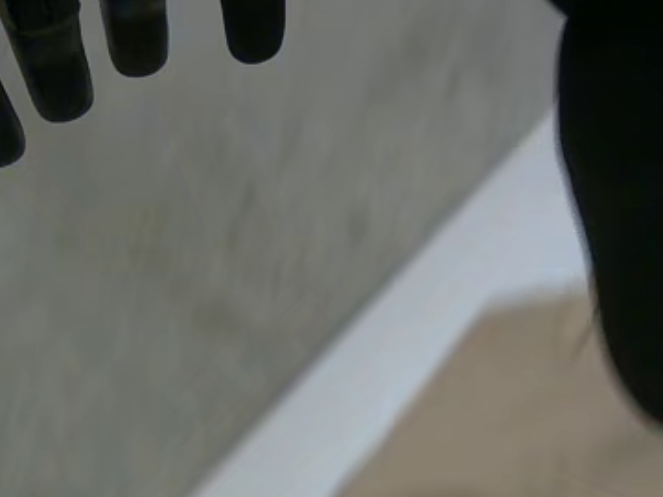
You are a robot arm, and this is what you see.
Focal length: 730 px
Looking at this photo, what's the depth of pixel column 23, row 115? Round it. I'd say 0.63 meters.
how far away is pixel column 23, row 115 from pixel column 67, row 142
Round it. About 0.04 meters, straight-line.
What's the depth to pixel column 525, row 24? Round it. About 0.90 meters from the camera.
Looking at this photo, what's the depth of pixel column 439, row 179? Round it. I'd estimate 0.82 meters.
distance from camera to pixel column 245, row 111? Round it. I'd estimate 0.73 meters.
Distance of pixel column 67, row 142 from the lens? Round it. That's 0.65 meters.
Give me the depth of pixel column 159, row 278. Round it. Pixel column 159, row 278 sits about 0.67 meters away.
